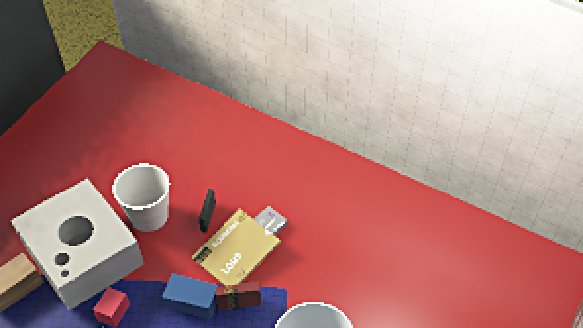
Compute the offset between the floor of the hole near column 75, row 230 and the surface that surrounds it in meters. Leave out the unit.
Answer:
0.05
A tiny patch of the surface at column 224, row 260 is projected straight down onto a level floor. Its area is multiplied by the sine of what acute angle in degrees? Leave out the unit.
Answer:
81
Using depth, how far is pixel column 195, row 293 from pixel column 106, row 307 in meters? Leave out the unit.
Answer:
0.13
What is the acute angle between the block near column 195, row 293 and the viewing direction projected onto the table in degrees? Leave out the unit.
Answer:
73
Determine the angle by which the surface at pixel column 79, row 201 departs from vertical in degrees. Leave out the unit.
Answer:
90
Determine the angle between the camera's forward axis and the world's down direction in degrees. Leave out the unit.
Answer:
38
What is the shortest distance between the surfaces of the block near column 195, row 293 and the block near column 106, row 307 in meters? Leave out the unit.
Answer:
0.05
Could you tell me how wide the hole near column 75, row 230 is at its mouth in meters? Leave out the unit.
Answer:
0.05
